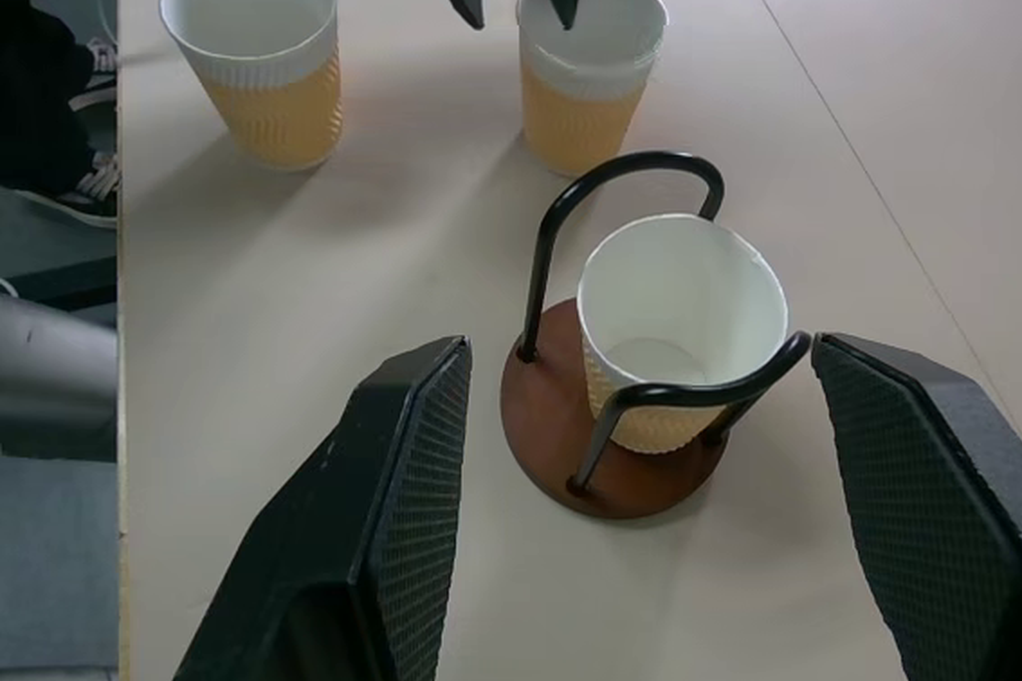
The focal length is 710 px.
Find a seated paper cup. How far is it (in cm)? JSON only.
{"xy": [249, 13], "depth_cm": 34.0}
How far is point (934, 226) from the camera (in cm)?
40.3
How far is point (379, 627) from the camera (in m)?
0.061
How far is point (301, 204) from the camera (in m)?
0.358
